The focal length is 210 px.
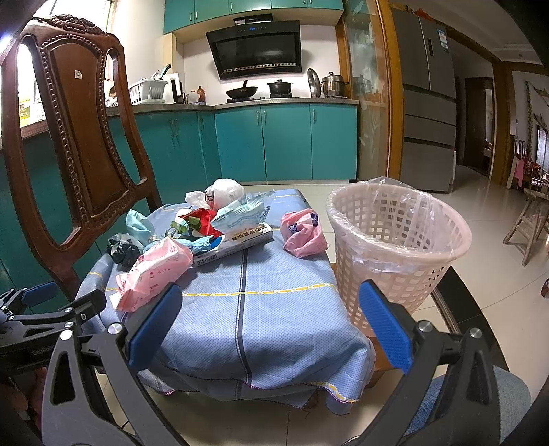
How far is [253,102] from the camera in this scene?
1.595 m

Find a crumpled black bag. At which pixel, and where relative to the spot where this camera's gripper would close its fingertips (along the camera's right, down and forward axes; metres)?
(123, 250), offset (-0.259, 0.013, 0.172)

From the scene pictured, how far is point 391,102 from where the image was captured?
1.003 metres

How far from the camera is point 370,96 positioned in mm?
1286

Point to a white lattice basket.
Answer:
(398,244)

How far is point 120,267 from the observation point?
316 millimetres

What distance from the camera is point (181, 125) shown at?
1.156 meters

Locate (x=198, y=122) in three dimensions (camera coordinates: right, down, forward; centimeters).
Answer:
(-54.8, -74.6, 138.8)

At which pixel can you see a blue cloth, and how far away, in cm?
[274, 319], 21.6 cm

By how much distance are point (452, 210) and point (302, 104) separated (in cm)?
161.3

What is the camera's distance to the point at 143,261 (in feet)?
0.792

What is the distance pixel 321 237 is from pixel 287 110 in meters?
1.655

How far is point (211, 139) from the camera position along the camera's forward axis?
166.6 cm

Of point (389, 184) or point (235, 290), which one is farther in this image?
point (389, 184)

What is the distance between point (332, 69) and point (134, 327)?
8.312 feet

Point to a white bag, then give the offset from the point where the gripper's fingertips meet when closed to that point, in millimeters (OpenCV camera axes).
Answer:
[223, 192], offset (-86, -89, 231)

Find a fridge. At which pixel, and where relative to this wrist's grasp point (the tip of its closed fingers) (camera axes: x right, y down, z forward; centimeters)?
(429, 113), offset (139.1, -100.2, 116.2)

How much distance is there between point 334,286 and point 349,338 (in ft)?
0.238

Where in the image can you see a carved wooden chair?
(79, 144)

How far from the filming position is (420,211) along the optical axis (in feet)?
1.288

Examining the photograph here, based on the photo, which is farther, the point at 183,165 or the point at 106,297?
the point at 183,165

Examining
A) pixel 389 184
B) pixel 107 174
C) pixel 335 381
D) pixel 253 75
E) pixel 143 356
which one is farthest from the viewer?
pixel 253 75

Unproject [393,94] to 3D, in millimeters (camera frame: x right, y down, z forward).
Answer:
(761, -801, 980)
